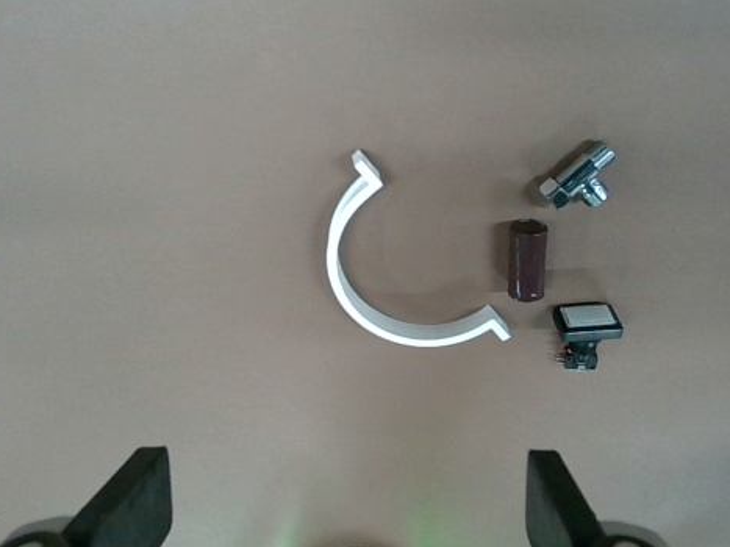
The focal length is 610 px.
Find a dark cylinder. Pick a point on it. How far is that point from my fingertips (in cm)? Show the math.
Where the fingertips would meet: at (348, 484), depth ≈ 16.4 cm
Dark cylinder: at (529, 233), depth ≈ 46.3 cm
Forward = object depth - fingertip depth = 46.3 - 16.4 = 29.9 cm
Right of the fingertips ≈ 11.9 cm
Down from the fingertips ≈ -7.9 cm
Distance = √(forward² + right² + down²) = √(29.9² + 11.9² + (-7.9)²) = 33.1 cm
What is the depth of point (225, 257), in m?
0.49
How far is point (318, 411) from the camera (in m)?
0.56
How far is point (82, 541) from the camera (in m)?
0.11
